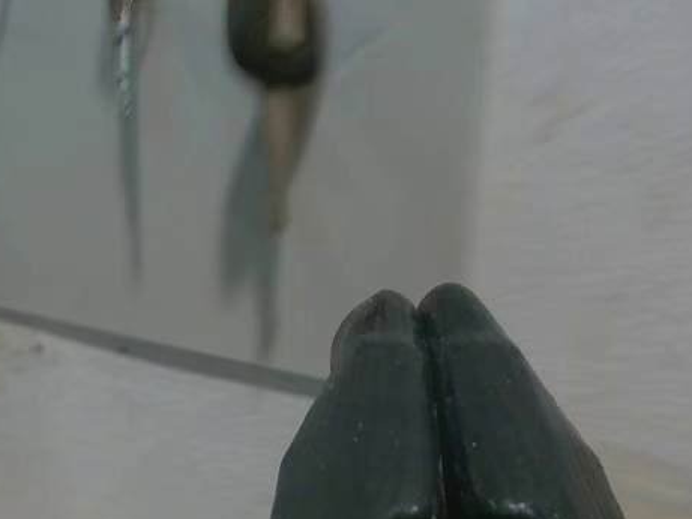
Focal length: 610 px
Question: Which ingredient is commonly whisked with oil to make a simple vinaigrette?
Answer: Vinegar

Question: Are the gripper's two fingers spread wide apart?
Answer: No, they're together

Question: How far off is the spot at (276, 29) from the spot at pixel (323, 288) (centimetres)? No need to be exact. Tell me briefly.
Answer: It comes to 9 cm.

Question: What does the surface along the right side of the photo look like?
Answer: Pale with faint streaks

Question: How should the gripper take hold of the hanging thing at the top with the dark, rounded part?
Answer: Line up with the dark rounded part, close the fingers gently around it, and avoid bumping the thin item beside it.

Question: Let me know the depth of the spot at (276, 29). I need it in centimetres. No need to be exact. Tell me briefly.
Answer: It's 20 cm away.

